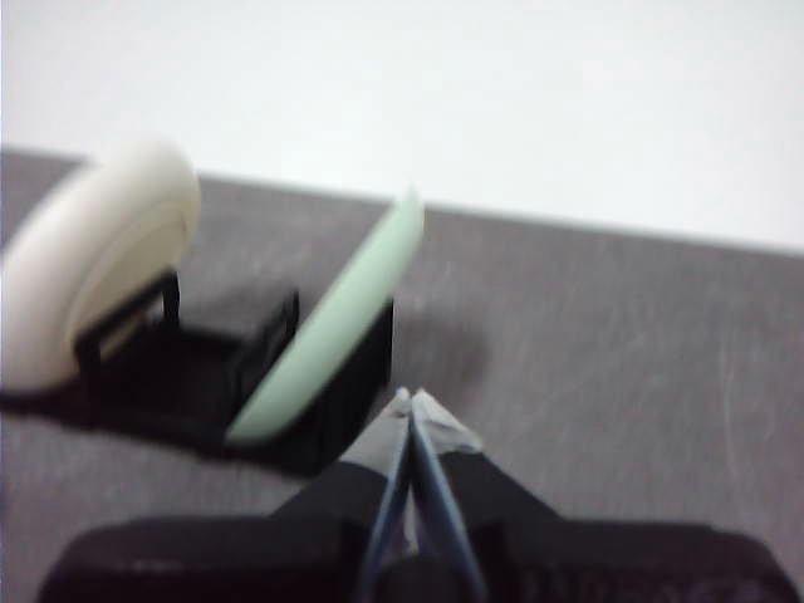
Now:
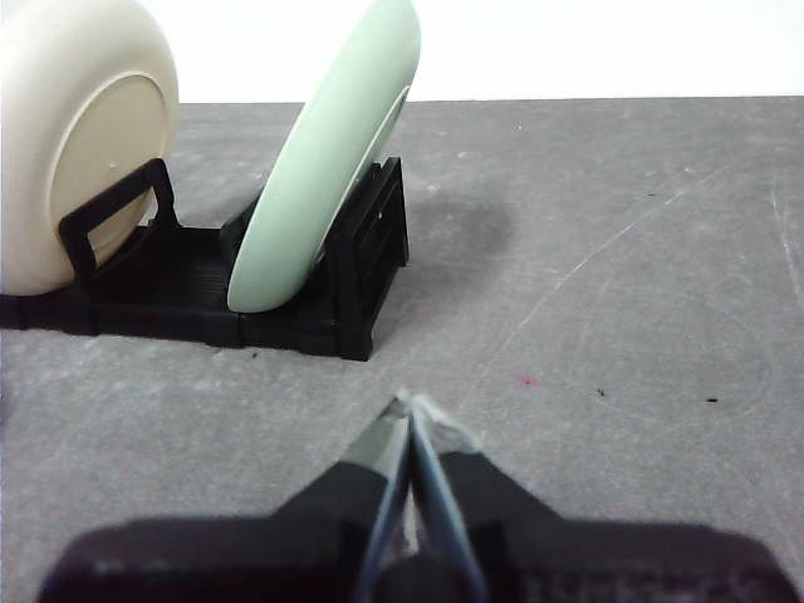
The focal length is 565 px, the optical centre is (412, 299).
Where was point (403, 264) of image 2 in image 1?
[385, 383]
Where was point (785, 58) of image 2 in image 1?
[748, 211]
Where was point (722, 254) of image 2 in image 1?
[670, 412]
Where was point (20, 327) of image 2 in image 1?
[19, 415]
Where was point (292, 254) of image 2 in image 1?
[289, 408]
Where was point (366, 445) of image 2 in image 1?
on the gripper
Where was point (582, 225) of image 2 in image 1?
[549, 363]
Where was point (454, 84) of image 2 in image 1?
[448, 193]
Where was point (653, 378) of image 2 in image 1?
hidden
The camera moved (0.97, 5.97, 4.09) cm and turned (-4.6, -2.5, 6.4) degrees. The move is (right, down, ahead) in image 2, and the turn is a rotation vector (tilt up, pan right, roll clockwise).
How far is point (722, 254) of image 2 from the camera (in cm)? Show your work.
Match in image 1: (670, 412)
Lens distortion: small
Without the rotation = (670, 412) rotated by (4.6, 2.5, -6.4) degrees = (706, 336)
Disparity in y = 336 - 254 = 82 px
Pixels from centre = 336 - 299 = 37 px
Depth = (focal length * move down - pixels from centre * move ahead) / disparity = (565 * 5.97 - 37 * 4.09) / 82 = (3373.05 - 151.33) / 82 = 3221.72 / 82 = 39.3 cm
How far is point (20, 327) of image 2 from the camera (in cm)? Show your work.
Match in image 1: (19, 415)
Lens distortion: small
Without the rotation = (19, 415) rotated by (4.6, 2.5, -6.4) degrees = (72, 406)
Disparity in y = 406 - 327 = 79 px
Pixels from centre = 406 - 299 = 107 px
Depth = (focal length * move down - pixels from centre * move ahead) / disparity = (565 * 5.97 - 107 * 4.09) / 79 = (3373.05 - 437.63) / 79 = 2935.42 / 79 = 37.2 cm
